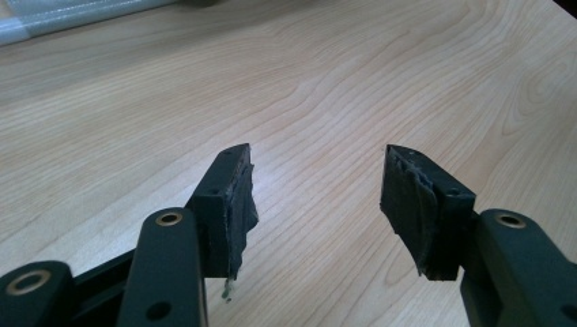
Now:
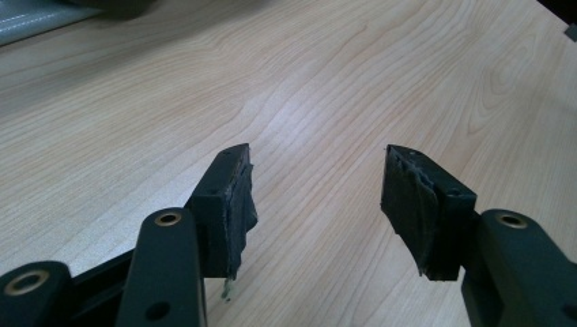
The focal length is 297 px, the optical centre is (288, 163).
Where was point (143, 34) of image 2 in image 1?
[217, 20]
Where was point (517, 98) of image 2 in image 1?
[554, 109]
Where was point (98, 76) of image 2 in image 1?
[180, 50]
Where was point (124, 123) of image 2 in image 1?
[199, 89]
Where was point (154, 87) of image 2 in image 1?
[224, 63]
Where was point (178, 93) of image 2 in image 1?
[244, 70]
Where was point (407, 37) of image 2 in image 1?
[447, 43]
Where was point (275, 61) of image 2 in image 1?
[326, 53]
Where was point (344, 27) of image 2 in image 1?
[389, 30]
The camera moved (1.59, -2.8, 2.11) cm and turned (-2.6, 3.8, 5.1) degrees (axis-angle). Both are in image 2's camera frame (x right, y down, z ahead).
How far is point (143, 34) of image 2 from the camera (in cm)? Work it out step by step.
Match in image 1: (217, 20)
Lens distortion: small
With the camera's turn undone = (217, 20) rotated by (2.6, -3.8, -5.1) degrees = (180, 8)
Disparity in x = 180 − 143 = 37 px
Pixels from centre = 180 − 288 = -108 px
Depth = (focal length × move right − pixels from centre × move ahead) ÷ disparity = (297 × 1.59 − (-108) × 2.11) ÷ 37 = (472.23 − (-227.88)) ÷ 37 = 700.11 ÷ 37 = 18.9 cm
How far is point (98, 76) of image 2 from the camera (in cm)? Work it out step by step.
Match in image 1: (180, 50)
Lens distortion: small
With the camera's turn undone = (180, 50) rotated by (2.6, -3.8, -5.1) degrees = (144, 42)
Disparity in x = 144 − 98 = 46 px
Pixels from centre = 144 − 288 = -144 px
Depth = (focal length × move right − pixels from centre × move ahead) ÷ disparity = (297 × 1.59 − (-144) × 2.11) ÷ 46 = (472.23 − (-303.84)) ÷ 46 = 776.07 ÷ 46 = 16.9 cm
